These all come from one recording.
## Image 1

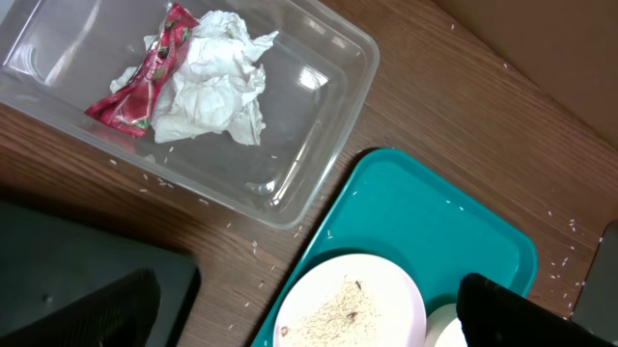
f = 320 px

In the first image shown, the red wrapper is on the left.
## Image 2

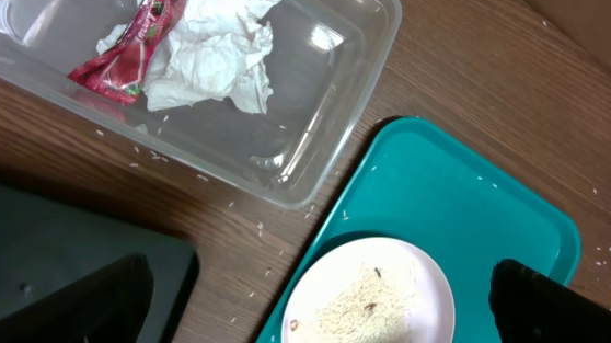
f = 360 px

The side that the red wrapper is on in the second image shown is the left.
